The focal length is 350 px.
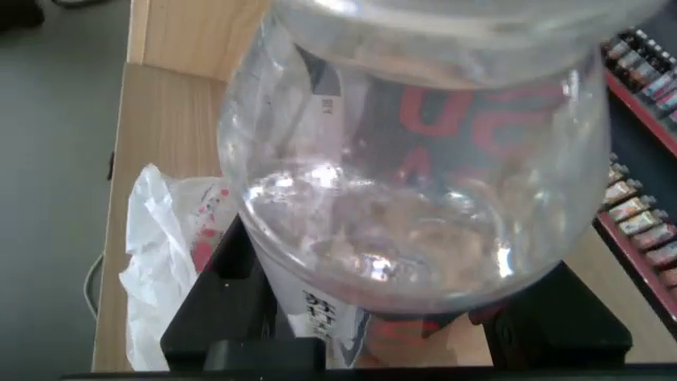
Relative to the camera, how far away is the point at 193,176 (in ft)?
1.455

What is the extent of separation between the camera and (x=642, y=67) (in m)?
0.727

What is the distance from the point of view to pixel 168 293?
0.341 meters

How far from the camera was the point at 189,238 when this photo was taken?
36.3 centimetres

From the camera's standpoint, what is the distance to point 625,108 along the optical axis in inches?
26.65

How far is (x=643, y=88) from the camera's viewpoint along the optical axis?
712 mm

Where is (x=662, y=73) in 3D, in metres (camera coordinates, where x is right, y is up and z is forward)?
(0.670, 0.240, 0.706)

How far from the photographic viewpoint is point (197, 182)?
1.229 feet

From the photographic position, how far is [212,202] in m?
0.388

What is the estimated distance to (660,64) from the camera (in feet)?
2.334
